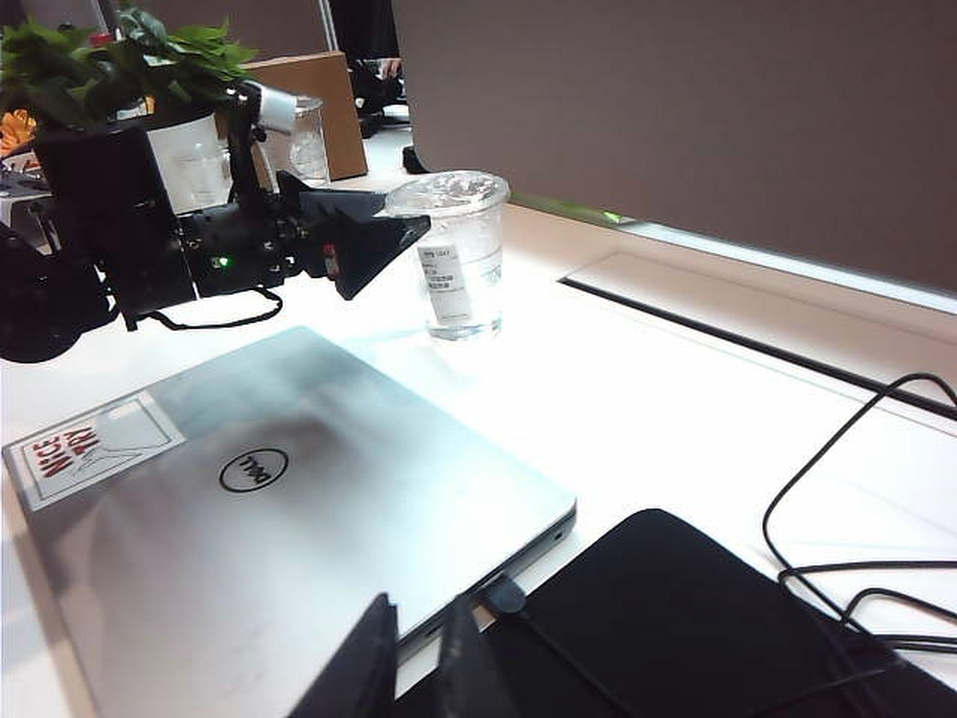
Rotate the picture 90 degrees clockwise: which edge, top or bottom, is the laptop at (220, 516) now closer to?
top
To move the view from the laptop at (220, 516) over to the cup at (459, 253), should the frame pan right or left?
right
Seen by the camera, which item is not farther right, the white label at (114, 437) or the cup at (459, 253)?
the white label
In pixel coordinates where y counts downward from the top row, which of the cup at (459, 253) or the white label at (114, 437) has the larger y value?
the white label
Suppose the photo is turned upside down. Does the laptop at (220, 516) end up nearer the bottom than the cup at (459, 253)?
no
